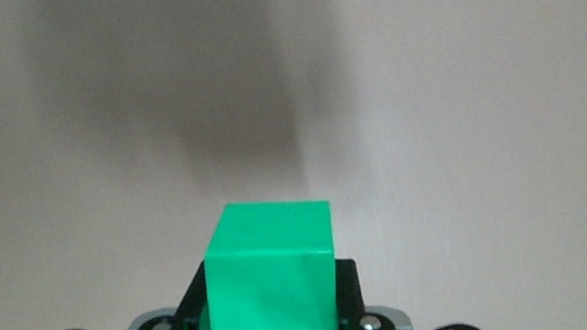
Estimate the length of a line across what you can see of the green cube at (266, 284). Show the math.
Actual size: about 3.3 cm
Edges: (207, 287), (334, 281)
Size in pixels = sqrt((334 - 207)^2 + (287 - 281)^2) = 127 px
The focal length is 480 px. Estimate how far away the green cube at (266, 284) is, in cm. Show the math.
Distance from the camera = focal length * actual size / size in pixels = 480 * 3.3 / 127 = 12.5 cm
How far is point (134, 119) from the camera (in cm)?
21.6
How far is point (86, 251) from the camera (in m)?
0.219
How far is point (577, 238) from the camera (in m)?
0.234
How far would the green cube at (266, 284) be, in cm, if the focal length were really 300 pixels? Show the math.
Distance from the camera = focal length * actual size / size in pixels = 300 * 3.3 / 127 = 7.8 cm
